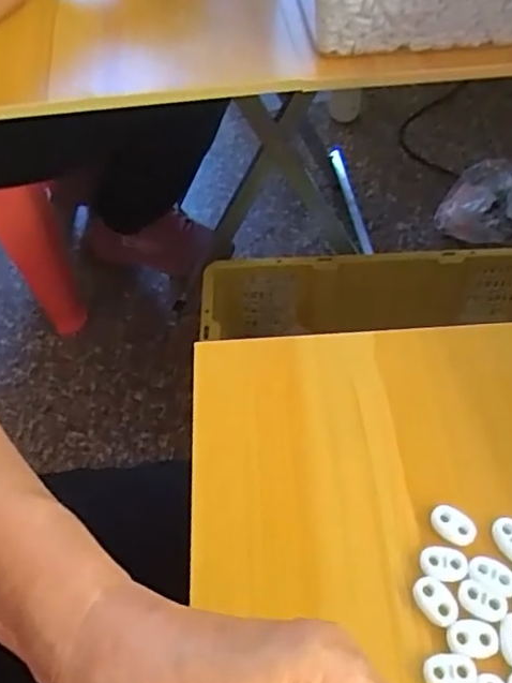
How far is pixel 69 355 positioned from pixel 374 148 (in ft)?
2.65

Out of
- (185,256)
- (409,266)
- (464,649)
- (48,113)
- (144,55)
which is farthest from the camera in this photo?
(185,256)

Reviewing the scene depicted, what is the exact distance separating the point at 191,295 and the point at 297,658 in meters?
0.86

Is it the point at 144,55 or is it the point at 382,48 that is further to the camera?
the point at 144,55

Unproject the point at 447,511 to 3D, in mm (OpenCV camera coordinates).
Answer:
(97, 85, 320)

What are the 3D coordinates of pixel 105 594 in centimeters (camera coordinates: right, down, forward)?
(-5.1, 8.6, 22.7)

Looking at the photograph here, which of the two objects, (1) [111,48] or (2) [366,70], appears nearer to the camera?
(2) [366,70]

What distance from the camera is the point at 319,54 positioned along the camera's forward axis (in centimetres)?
55.6

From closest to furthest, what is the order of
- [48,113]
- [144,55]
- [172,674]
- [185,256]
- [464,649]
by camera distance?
1. [172,674]
2. [464,649]
3. [48,113]
4. [144,55]
5. [185,256]

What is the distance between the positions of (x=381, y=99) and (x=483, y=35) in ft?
2.45

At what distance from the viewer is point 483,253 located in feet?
2.61

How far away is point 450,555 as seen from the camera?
30.8cm

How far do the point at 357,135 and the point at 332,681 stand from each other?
133.5 centimetres

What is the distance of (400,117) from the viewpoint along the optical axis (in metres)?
1.31

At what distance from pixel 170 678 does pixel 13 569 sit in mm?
73

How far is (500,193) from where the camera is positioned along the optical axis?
110.7cm

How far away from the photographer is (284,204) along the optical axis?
1205 millimetres

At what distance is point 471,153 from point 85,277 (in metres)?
0.80

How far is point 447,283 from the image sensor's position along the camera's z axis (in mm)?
806

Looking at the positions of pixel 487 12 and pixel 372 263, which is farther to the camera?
pixel 372 263

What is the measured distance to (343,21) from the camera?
0.53m

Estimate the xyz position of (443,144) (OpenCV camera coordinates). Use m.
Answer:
(0.406, -0.427, 1.309)

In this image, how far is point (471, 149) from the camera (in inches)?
48.81
